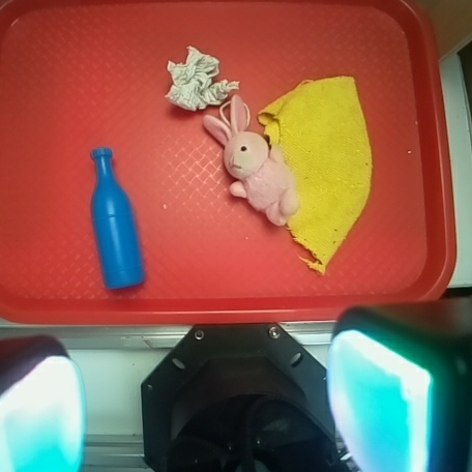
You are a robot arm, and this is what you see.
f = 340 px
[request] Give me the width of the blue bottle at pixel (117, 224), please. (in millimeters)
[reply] 31
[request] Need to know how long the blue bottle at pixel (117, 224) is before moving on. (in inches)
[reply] 4.3
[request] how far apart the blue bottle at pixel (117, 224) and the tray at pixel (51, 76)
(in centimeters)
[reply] 15.0
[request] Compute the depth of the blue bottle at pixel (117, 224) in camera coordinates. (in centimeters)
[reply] 25.8
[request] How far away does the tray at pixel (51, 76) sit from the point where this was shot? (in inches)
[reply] 11.3
